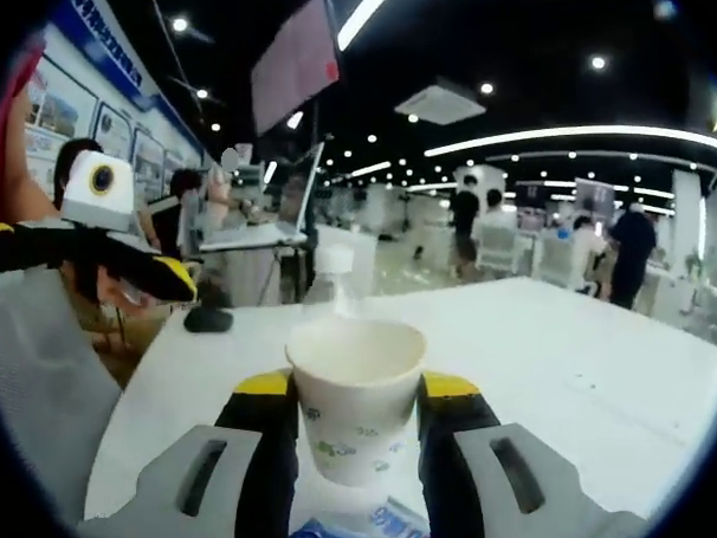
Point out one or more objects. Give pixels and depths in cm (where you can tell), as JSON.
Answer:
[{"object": "clear bottle", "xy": [330, 279]}, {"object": "paper cup", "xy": [355, 397], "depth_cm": 7.9}, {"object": "white table", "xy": [587, 350]}]

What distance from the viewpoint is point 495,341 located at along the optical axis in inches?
15.56

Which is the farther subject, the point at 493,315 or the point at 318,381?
the point at 493,315

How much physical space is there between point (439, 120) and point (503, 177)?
2.46m

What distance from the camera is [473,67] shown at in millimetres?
1987

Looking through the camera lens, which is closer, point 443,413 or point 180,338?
point 443,413

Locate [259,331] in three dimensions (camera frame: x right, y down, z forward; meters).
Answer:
(-0.174, 0.112, 0.410)

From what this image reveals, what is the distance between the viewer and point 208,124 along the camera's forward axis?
336.9cm

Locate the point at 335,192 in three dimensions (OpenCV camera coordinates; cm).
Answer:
(-44.9, -150.5, 474.1)

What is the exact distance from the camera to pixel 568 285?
1662 millimetres

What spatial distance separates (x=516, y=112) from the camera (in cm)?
275.7

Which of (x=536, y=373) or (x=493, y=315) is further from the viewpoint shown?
(x=493, y=315)

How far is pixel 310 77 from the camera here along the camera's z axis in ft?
1.61

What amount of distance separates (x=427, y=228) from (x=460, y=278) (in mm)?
1835

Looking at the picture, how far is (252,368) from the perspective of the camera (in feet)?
1.00

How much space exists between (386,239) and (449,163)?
2.26 meters

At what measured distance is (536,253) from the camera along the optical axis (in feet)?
8.83

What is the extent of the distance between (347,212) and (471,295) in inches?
172.27
